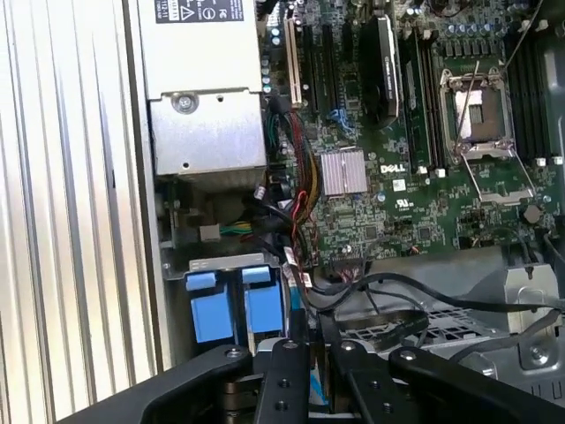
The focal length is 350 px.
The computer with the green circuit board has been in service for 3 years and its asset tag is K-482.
1. Compute the depth of the spot at pixel (441,331) in camera coordinates. Answer in centimeters. Tell me briefly.
30.8 cm.
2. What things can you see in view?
I can see a green circuit board, a silver heatsink, a processor socket, bundles of cables, blue plastic parts, a metal case, a ridged metal surface and my black gripper.
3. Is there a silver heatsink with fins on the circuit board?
Yes, a silver finned heatsink is mounted on the board.
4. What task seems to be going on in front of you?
It looks like an opened computer is being worked on, perhaps to take it apart or service it.
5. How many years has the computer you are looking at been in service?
The computer has been in service for 3 years.
